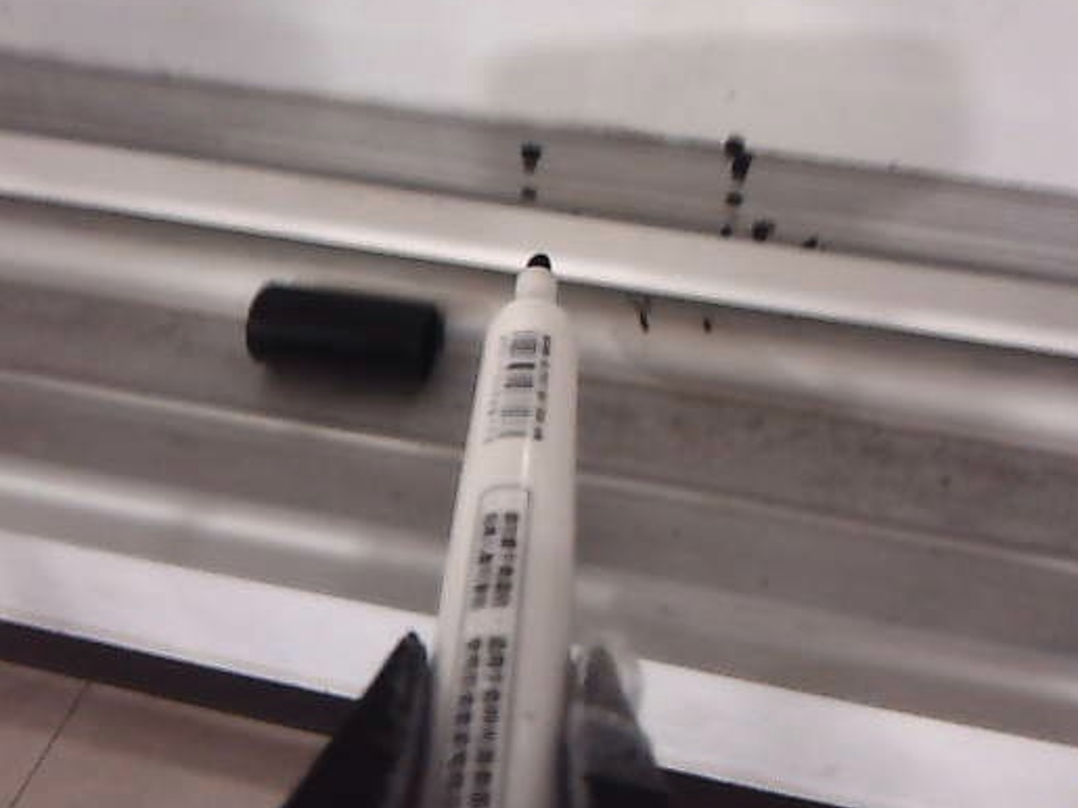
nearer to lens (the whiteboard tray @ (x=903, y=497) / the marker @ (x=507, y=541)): marker
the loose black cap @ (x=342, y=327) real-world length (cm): 3.5
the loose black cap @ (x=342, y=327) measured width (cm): 1.4
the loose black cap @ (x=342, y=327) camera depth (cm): 17.1
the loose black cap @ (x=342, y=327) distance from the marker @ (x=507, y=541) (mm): 76
